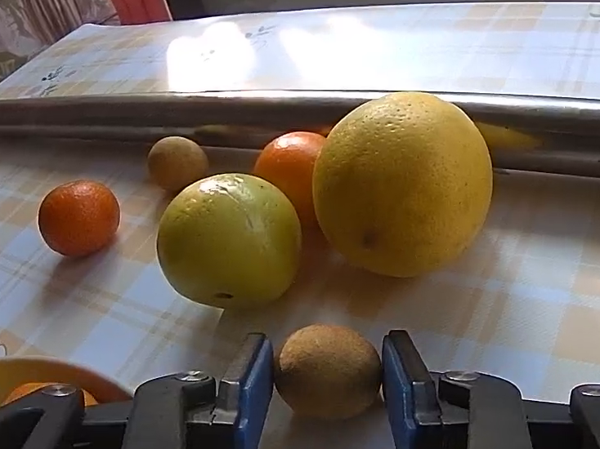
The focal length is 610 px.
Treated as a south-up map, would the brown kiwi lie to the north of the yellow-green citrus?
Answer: yes
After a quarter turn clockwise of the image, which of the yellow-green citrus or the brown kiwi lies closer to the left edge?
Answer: the brown kiwi
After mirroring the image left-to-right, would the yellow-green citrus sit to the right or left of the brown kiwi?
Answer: right
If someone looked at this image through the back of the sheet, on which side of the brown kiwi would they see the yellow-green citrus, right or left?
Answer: right
